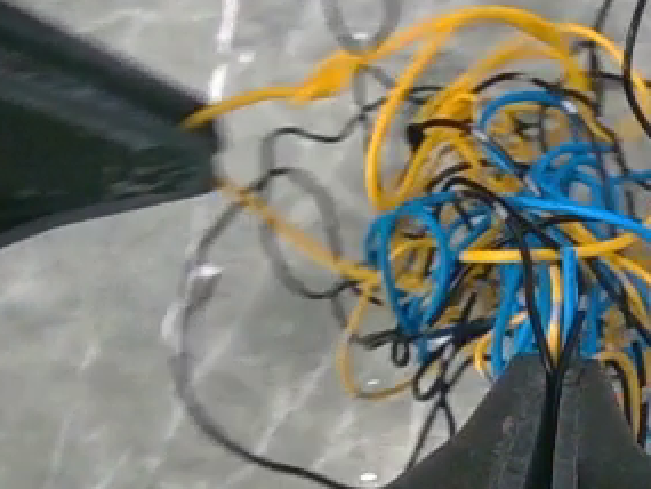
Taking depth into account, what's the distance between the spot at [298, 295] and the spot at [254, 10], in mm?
79 millimeters.
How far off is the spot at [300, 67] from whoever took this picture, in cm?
27.9 centimeters.
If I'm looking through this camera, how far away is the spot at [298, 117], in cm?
28.0 centimeters.
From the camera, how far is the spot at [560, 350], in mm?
143 millimeters.
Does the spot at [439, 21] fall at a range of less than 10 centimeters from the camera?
No.
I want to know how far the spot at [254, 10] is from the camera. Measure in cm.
28.8 centimeters.
